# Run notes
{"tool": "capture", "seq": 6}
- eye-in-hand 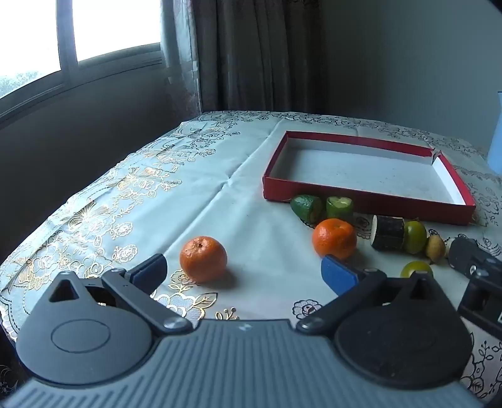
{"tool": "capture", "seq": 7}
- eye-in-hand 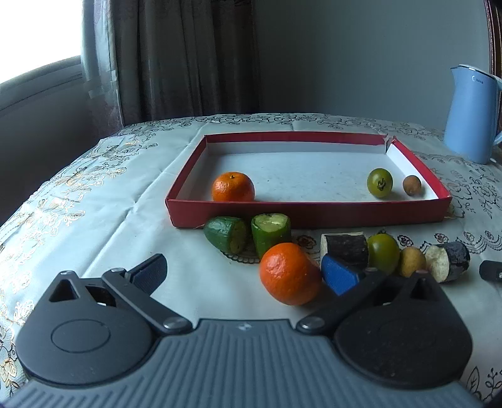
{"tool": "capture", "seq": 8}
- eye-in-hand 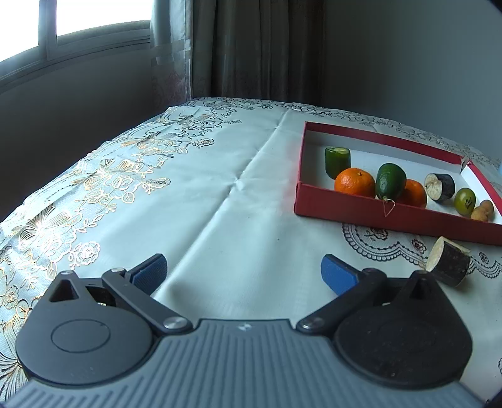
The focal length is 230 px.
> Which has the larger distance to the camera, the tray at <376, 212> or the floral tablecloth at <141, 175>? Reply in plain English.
I think the floral tablecloth.
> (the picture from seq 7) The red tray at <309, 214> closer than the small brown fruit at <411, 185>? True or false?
true
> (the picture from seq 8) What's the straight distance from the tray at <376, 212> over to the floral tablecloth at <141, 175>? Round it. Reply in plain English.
Around 0.27 m.
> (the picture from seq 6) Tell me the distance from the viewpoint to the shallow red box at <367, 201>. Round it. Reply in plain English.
Estimated at 0.25 m.
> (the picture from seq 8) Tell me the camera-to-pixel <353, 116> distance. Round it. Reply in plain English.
Around 0.51 m.
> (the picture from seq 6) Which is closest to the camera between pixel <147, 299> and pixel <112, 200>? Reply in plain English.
It's pixel <147, 299>.
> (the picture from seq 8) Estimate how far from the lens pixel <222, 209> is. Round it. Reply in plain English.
It's roughly 0.22 m from the lens.
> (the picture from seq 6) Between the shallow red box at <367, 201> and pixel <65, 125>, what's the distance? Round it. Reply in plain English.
They're about 0.90 m apart.
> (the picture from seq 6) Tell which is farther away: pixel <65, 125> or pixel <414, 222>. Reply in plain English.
The farther one is pixel <65, 125>.
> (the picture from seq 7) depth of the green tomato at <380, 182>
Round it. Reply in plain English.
Approximately 0.24 m.
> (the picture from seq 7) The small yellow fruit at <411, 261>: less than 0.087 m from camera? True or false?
false
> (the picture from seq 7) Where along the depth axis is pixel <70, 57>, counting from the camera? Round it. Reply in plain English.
I'd estimate 0.54 m.
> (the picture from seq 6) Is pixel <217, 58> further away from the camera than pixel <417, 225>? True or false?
true
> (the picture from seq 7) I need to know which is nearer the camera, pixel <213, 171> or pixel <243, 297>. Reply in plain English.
Pixel <243, 297>, by the look of it.
